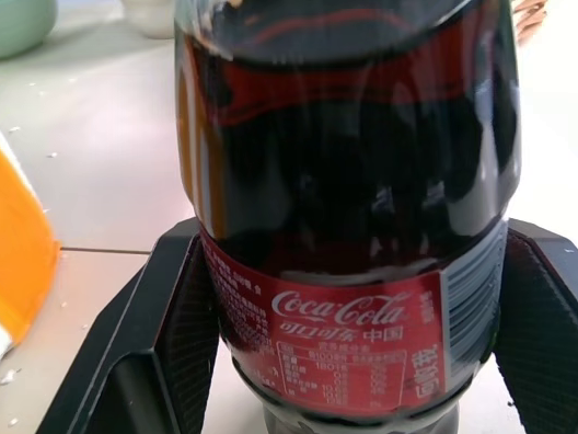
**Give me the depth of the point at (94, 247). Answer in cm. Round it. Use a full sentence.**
The camera is separated from the point at (94, 247) by 20 cm.

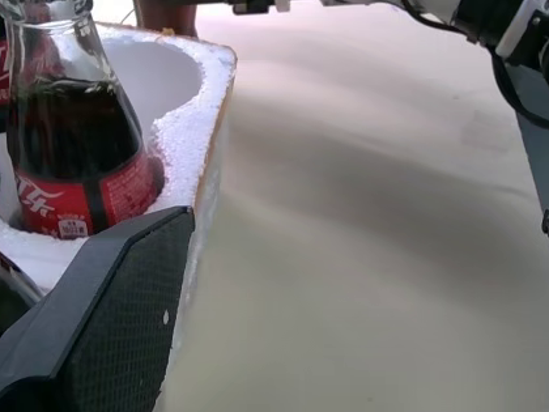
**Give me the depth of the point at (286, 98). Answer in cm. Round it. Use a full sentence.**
The camera is separated from the point at (286, 98) by 40 cm.

